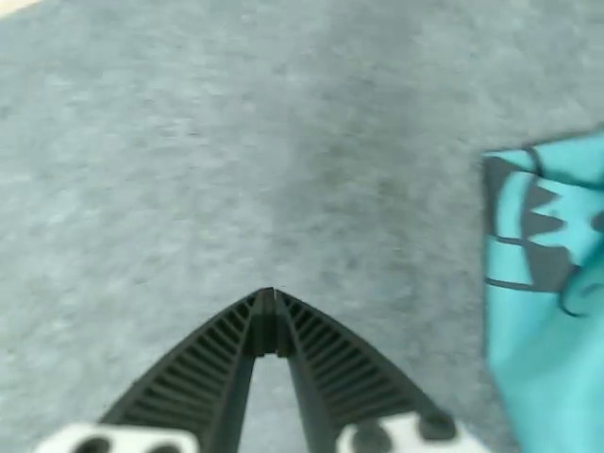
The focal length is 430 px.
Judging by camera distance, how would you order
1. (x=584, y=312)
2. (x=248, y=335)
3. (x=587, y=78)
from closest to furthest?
(x=248, y=335), (x=584, y=312), (x=587, y=78)

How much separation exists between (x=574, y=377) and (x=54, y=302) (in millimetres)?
246

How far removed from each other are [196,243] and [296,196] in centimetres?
5.6

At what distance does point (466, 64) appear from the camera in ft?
0.706

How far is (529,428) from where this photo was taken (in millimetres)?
188

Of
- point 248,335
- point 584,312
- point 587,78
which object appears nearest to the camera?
point 248,335

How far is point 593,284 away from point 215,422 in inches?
6.91

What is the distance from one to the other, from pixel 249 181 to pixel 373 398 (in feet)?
0.492

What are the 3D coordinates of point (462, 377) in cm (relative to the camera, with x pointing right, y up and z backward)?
(7.6, -7.1, -20.1)

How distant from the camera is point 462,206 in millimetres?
209

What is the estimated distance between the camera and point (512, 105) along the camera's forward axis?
21.2 cm

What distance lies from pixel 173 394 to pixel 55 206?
0.177 metres

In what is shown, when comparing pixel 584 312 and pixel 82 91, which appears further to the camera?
pixel 82 91

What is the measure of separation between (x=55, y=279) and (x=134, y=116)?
0.094 metres

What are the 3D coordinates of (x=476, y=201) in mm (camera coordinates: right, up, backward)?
(86, 13, -209)

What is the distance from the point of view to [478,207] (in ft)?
0.683

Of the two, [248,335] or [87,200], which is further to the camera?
[87,200]

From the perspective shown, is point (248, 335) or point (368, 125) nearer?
point (248, 335)

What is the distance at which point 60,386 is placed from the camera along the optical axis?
213mm

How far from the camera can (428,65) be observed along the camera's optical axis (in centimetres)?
21.7

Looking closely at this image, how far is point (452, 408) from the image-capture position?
0.200m

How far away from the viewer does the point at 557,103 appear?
0.210 meters

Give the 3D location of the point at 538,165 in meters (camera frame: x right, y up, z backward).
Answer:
(0.110, 0.029, -0.198)
